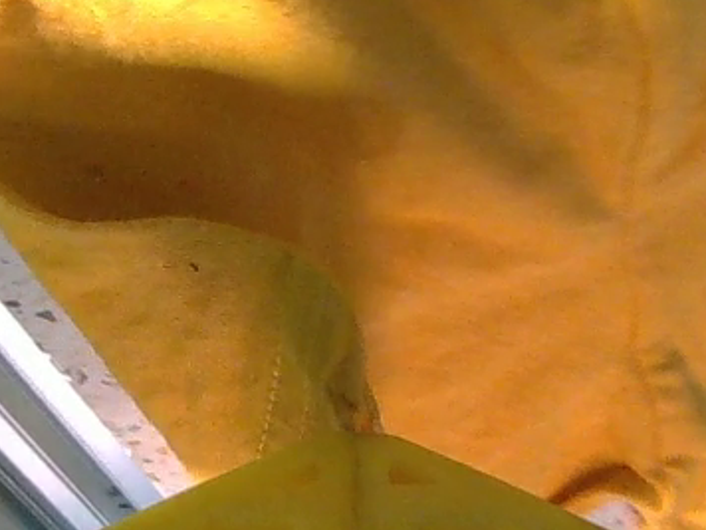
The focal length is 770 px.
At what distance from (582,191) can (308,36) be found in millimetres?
60

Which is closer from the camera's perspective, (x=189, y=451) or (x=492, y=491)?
(x=492, y=491)

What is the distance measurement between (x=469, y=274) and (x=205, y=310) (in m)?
0.051

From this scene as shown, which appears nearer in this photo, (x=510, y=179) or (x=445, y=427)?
(x=510, y=179)

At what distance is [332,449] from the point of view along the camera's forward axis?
3.40 inches

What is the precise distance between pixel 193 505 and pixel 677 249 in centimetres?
12.2

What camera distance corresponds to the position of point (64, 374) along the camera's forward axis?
0.479ft

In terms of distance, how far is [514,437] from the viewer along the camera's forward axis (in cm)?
17.9

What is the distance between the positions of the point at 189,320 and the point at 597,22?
3.32 inches

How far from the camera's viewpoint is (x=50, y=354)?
143mm

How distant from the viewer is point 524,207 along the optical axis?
0.460 feet

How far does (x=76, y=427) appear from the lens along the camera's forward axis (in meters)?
0.178

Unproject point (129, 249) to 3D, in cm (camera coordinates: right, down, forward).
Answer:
(-3.7, -0.3, 12.7)

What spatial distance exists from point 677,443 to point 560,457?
30mm

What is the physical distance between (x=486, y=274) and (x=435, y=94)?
4.2 centimetres

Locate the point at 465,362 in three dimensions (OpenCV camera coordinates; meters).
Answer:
(0.023, 0.020, 0.164)

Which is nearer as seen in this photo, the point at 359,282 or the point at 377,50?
the point at 377,50

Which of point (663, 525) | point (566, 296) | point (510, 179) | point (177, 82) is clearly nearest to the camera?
point (177, 82)

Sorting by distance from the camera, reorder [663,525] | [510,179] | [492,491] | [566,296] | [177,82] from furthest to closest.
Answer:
[663,525]
[566,296]
[510,179]
[177,82]
[492,491]

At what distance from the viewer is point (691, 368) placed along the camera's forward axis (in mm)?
181

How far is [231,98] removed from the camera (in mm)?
118

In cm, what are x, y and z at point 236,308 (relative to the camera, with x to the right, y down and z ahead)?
(-2.0, 0.7, 13.5)

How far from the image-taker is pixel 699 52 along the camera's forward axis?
12.9 cm
